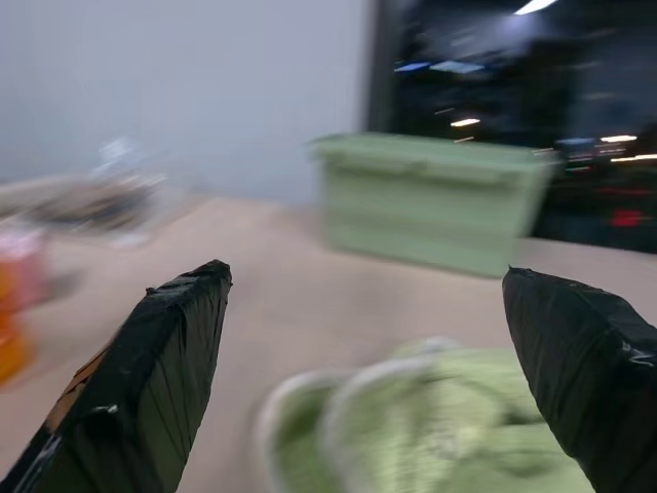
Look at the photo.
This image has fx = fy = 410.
Not the pixel distance, the real one: how far is point [107, 225] from point [546, 413]? In metres, please.

0.573

Checking: how far is point [520, 332] from my camera right now? In metres, please.

0.092

the depth at point [352, 25]? In metres, please.

0.789

Tell me which of point [578, 427] and point [107, 225] is more distant from the lens.

point [107, 225]

What's the camera depth reading for point [513, 463]? In metres, please.

0.175

